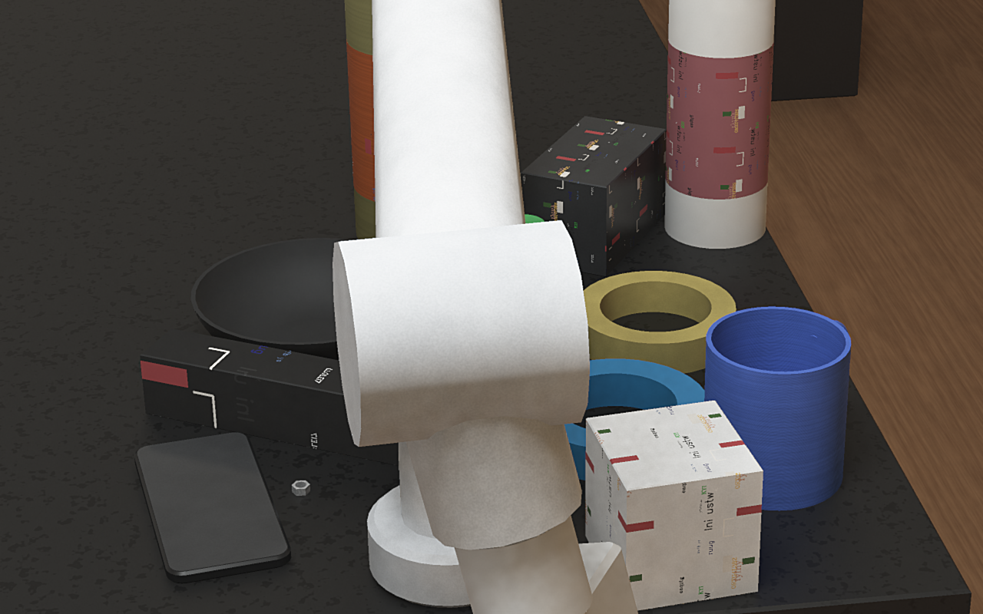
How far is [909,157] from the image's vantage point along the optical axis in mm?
3979

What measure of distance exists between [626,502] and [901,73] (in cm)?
327.4

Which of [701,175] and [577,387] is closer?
[577,387]

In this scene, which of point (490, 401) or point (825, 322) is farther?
point (825, 322)

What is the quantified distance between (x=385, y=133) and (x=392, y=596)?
47.1 centimetres

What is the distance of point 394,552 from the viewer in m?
1.24

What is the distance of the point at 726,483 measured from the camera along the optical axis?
1.21 meters

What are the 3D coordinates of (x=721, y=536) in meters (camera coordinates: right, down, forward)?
(0.127, 0.127, 1.229)

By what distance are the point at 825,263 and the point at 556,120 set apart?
179.6 centimetres

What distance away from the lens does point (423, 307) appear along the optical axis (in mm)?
734

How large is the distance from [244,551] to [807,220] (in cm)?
257.3

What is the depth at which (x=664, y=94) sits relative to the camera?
1.93m

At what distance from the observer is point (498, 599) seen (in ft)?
2.56

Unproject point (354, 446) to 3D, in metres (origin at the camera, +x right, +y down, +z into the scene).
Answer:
(-0.085, 0.087, 1.387)

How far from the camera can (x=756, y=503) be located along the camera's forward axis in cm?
122.4

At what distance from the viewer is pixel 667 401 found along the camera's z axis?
4.654 ft

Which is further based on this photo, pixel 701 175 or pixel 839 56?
pixel 839 56
